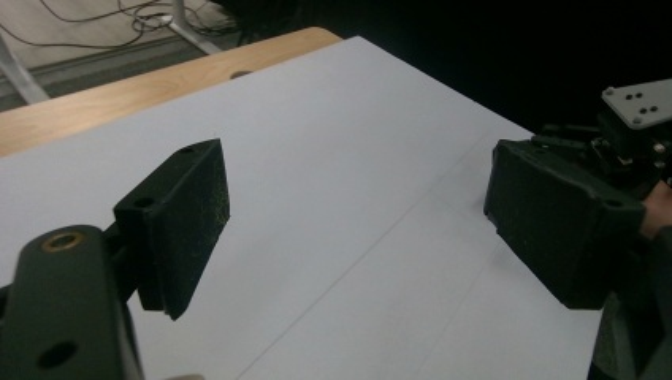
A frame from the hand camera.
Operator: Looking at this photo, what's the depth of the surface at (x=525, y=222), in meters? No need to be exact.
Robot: About 0.09 meters from the camera.
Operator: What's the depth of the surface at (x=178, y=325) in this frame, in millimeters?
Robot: Roughly 247 millimeters.
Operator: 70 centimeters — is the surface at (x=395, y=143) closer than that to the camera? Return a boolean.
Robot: true
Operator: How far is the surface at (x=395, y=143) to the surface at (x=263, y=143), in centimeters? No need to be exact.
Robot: It's about 17 centimeters.
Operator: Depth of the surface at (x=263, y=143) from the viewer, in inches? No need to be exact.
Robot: That's 16 inches.
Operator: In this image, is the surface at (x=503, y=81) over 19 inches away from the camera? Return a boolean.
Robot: true
